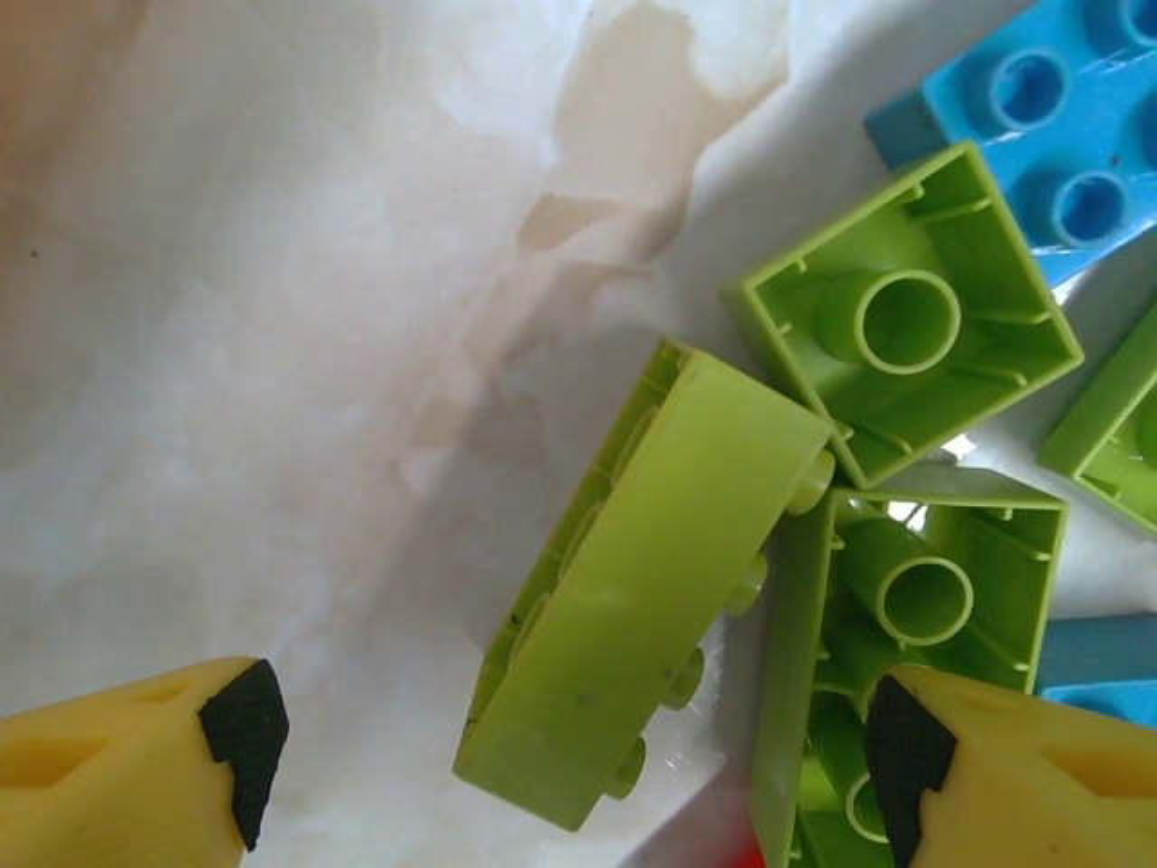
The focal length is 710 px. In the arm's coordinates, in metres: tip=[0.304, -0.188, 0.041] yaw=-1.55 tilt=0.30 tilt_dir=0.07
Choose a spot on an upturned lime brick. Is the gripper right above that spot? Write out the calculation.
Upturned lime brick: pixel (924, 595)
Where the gripper would land: (572, 699)
Error right in the picture: about 0.050 m
Error up in the picture: about 0.010 m
Picture right, in the arm's axes = (cos(yaw), sin(yaw)) = (cos(-1.55), sin(-1.55)) = (0.021, -1.000)
Picture up, in the arm's axes = (-sin(yaw), cos(yaw)) = (1.000, 0.021)
Move = error right * picture right + error up * picture up = 0.050 * (0.021, -1.000) + 0.010 * (1.000, 0.021) = (0.011, -0.050) m
Goal = tip + move = (0.304, -0.188) + (0.011, -0.050) = (0.315, -0.238) m
Length of the move = sqrt(0.011^2 + (-0.050)^2) = 0.051 m
Lined up (within 0.02 m)? 0.051 >= 0.02, so no
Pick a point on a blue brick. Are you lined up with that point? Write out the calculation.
Blue brick: pixel (1029, 111)
Where the gripper would land: (572, 699)
Error right in the picture: about 0.055 m
Error up in the picture: about 0.075 m
Picture right, in the arm's axes = (cos(yaw), sin(yaw)) = (cos(-1.55), sin(-1.55)) = (0.021, -1.000)
Picture up, in the arm's axes = (-sin(yaw), cos(yaw)) = (1.000, 0.021)
Move = error right * picture right + error up * picture up = 0.055 * (0.021, -1.000) + 0.075 * (1.000, 0.021) = (0.076, -0.053) m
Goal = tip + move = (0.304, -0.188) + (0.076, -0.053) = (0.380, -0.241) m
Length of the move = sqrt(0.076^2 + (-0.053)^2) = 0.093 m
Lined up (within 0.02 m)? 0.093 >= 0.02, so no
